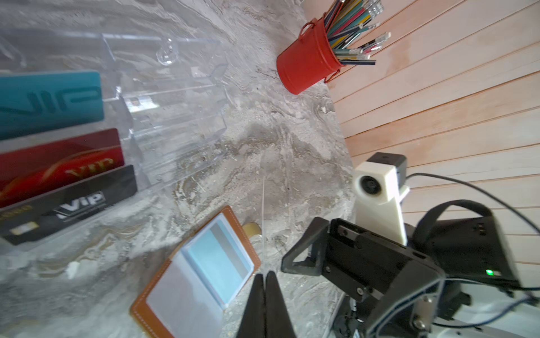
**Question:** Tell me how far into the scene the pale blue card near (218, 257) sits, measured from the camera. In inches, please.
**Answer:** 9.8 inches.

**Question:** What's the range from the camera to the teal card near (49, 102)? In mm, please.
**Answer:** 119 millimetres.

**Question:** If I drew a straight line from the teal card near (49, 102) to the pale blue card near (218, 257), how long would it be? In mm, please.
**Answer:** 208 millimetres.

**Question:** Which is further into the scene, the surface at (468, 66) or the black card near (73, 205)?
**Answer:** The surface at (468, 66).

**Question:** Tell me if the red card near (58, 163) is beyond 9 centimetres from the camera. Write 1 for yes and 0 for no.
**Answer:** 1

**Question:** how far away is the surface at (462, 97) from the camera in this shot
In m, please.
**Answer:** 0.458 metres.

